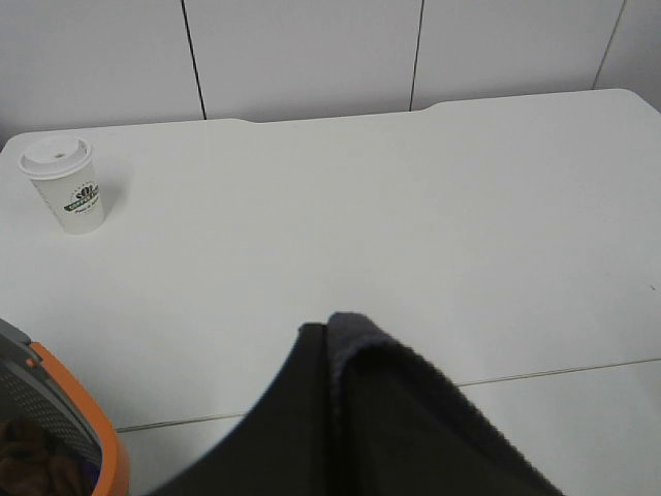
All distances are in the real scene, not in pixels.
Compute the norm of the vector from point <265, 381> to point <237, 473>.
My estimate is 517 millimeters.
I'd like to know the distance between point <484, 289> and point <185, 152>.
~551 millimeters
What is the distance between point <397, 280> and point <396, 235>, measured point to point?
Straight line: 88 millimeters.
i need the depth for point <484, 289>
653 millimeters, roughly.
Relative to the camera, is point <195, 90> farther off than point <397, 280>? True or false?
true
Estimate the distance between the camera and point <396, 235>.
Looks like 730 millimeters.
